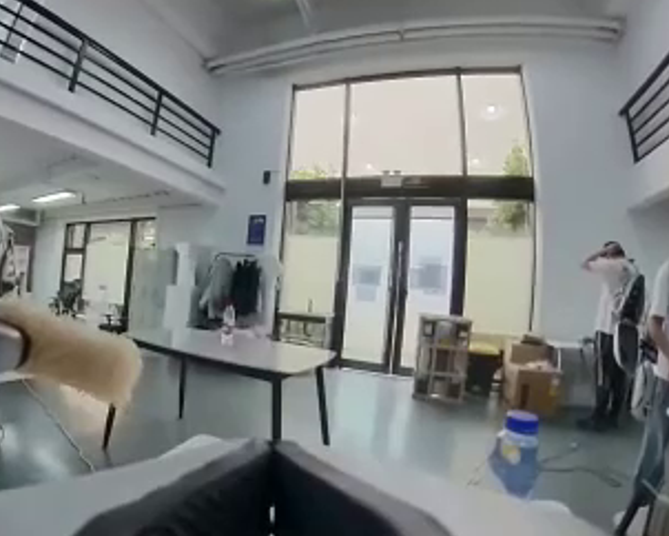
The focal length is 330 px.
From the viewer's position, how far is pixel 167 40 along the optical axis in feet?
11.904

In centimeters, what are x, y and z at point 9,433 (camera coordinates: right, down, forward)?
(-215.1, 114.1, 147.1)

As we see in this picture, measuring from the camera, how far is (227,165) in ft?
15.215

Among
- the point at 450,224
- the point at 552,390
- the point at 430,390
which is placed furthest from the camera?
the point at 450,224

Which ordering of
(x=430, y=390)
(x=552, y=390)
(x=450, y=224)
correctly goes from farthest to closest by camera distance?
(x=450, y=224), (x=430, y=390), (x=552, y=390)

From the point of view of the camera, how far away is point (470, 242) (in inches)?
163.51

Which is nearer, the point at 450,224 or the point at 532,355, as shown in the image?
the point at 532,355

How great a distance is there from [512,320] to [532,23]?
370.6 cm

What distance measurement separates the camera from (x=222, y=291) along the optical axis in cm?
399.2

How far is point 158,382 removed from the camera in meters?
3.044

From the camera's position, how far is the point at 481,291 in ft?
13.297

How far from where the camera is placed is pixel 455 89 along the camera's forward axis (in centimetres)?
429.6

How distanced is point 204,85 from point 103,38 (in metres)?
1.814

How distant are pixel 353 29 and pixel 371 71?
0.637m

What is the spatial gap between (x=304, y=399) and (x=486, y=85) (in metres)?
4.578

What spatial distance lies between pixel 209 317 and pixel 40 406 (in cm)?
217.6

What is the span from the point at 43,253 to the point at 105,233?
154.3 cm

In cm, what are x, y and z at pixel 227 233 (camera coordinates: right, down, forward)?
(-151.1, -49.5, 454.6)

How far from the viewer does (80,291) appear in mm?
4781

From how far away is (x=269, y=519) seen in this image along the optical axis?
0.093 metres

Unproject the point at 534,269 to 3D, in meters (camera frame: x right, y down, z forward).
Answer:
(2.395, 0.006, 3.804)

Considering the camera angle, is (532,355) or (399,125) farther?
(399,125)
